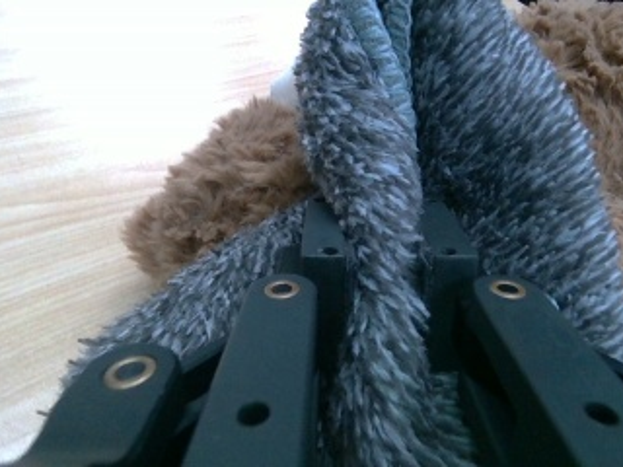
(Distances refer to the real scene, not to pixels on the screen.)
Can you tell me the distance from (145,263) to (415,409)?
0.483 feet

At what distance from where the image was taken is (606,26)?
0.588 feet

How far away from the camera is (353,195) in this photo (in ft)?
0.304

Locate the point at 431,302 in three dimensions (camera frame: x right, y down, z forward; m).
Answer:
(0.024, 0.014, 0.083)

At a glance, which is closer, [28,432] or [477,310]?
[477,310]

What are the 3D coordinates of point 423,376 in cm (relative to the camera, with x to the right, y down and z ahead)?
(2.1, 2.7, 7.9)

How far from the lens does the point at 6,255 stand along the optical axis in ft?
0.650

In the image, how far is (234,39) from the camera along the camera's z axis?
1.110 ft

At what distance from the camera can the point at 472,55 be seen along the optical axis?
0.116 metres

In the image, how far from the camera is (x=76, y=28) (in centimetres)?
31.3

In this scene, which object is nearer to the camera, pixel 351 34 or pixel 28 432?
pixel 351 34

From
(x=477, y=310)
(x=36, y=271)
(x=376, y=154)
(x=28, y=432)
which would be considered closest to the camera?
(x=477, y=310)

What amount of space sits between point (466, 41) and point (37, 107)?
0.247 meters

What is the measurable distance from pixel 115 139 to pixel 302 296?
8.61 inches

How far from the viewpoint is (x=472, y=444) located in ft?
0.238

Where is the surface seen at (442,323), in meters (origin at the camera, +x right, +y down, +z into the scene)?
(0.027, 0.018, 0.083)

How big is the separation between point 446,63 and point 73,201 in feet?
0.629

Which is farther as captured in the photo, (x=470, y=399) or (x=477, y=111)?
(x=477, y=111)

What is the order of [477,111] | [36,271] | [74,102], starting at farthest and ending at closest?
[74,102], [36,271], [477,111]

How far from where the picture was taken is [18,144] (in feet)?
0.783

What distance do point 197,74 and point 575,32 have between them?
0.233 m

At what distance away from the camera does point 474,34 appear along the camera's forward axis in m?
0.117
